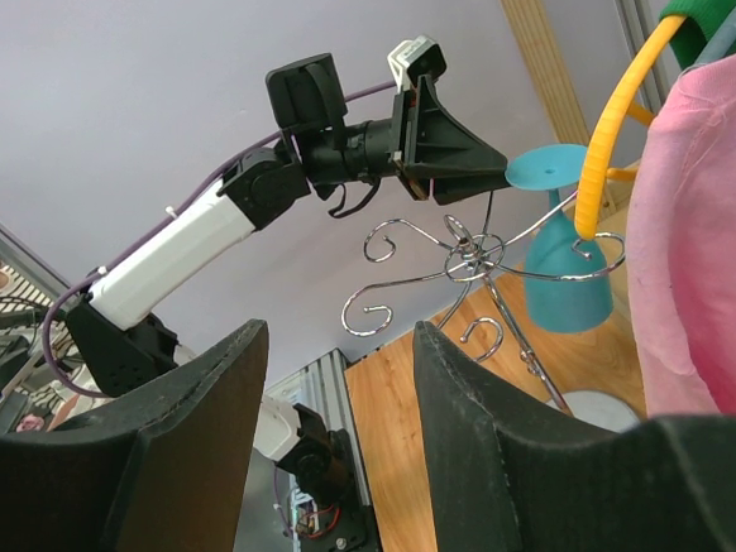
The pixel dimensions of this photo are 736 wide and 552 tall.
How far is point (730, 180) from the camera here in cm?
23.5

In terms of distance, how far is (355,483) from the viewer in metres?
0.722

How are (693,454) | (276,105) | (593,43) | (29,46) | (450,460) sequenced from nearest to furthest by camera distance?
1. (693,454)
2. (450,460)
3. (276,105)
4. (29,46)
5. (593,43)

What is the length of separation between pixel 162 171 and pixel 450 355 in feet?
2.492

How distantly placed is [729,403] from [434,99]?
0.326 m

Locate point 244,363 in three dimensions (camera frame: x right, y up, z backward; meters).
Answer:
(-0.030, -0.022, -0.121)

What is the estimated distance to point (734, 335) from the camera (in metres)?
0.287

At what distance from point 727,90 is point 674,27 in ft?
0.127

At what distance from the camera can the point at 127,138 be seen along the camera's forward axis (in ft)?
2.407

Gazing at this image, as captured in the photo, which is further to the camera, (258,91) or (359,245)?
(359,245)

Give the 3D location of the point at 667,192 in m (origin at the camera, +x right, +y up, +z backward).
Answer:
(0.136, 0.038, -0.224)

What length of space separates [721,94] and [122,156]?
29.97 inches

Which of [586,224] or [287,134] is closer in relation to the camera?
[586,224]

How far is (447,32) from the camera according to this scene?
2.428 ft

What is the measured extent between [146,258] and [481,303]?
57.0 centimetres

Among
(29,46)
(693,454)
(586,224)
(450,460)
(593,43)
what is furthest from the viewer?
(593,43)

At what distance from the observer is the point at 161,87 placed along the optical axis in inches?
27.88

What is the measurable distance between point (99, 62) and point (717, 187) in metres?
0.750

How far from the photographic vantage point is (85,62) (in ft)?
2.215

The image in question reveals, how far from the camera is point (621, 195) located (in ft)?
2.776

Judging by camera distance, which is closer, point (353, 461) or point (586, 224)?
point (586, 224)

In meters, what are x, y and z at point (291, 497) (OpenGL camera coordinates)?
(-0.121, -0.349, -0.775)

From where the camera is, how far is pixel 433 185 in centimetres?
46.9
